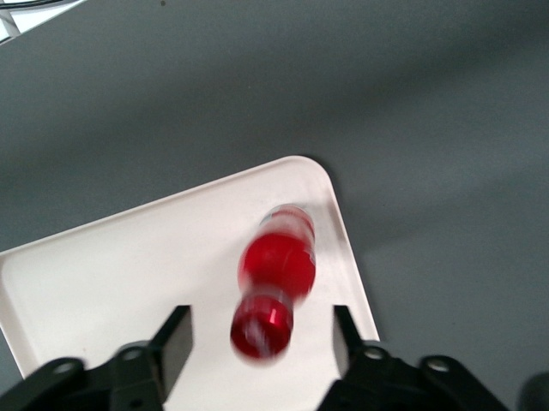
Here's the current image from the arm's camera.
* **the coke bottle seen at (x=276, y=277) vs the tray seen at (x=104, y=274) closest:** the coke bottle
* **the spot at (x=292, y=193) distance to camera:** 12.3 inches
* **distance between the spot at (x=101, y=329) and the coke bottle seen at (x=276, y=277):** 10.7 inches
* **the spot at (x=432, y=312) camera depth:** 12.7 inches
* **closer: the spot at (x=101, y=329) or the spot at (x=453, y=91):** the spot at (x=453, y=91)
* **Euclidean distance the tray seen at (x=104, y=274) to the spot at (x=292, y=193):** 8.4 inches
